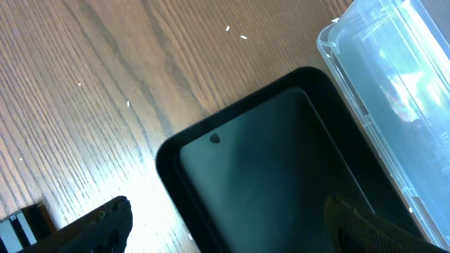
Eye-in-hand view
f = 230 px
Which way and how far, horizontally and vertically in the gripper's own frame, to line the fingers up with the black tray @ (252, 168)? 2.8 centimetres to the right; 7.9 centimetres down
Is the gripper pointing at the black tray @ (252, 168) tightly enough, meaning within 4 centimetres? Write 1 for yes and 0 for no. 0
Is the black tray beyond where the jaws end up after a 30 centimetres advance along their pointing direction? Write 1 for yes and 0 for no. 0
